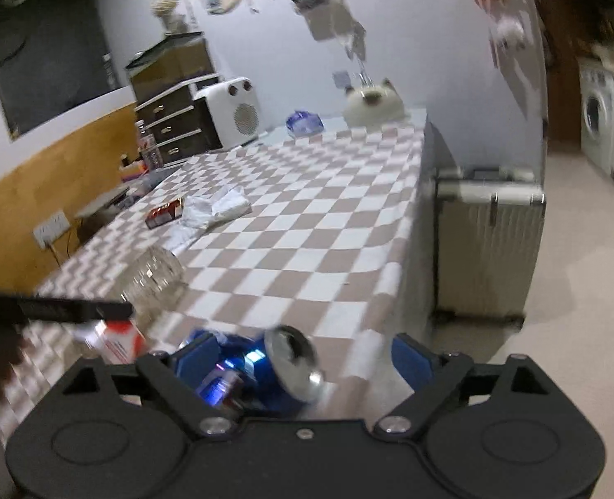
Prompt: Which is closer to the camera if you compare point (272, 67) and point (155, 267)?
Response: point (155, 267)

Prompt: depth of the white suitcase seen at (488, 247)
No need to be exact.
Response: ~32 inches

Prompt: Looking at this photo, would you say point (446, 90) is nearer to the camera than point (92, 149)? True or false?
Response: true

Prompt: Depth reading at point (310, 161)? No need to be exact.
Response: ~24 inches

Prompt: how far apart the white suitcase seen at (488, 247) and point (292, 322)
No need to be exact.
Response: ~31 inches

Prompt: Work out how far point (554, 311) is from the camera's viewpoint. No need to be exact.
Response: ~36 inches

